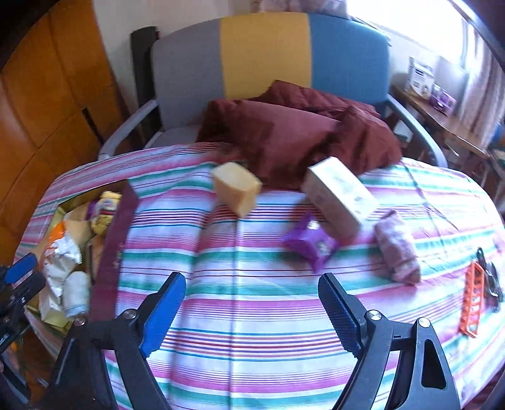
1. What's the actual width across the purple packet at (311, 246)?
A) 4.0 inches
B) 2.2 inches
B
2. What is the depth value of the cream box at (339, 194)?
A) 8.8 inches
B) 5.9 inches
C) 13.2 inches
A
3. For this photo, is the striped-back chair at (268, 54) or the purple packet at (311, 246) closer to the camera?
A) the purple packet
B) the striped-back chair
A
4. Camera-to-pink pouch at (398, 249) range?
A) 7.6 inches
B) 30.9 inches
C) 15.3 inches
A
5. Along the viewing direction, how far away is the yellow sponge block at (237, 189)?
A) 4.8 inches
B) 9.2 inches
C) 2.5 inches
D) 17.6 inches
B
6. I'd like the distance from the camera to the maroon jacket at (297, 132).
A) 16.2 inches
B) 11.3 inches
B
